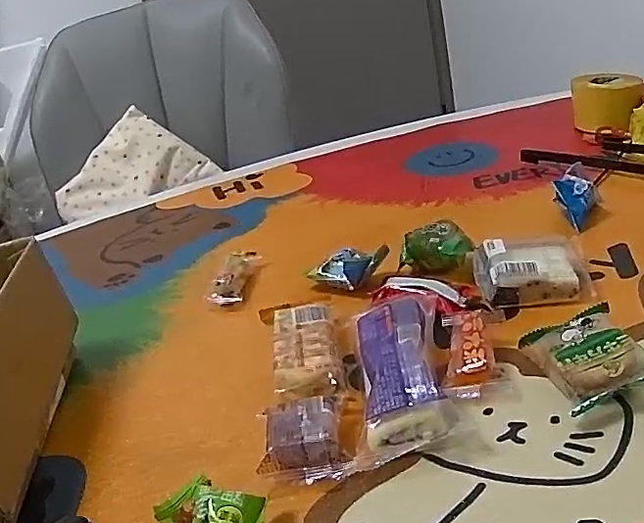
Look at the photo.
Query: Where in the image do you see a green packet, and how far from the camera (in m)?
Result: (x=214, y=515), 0.32 m
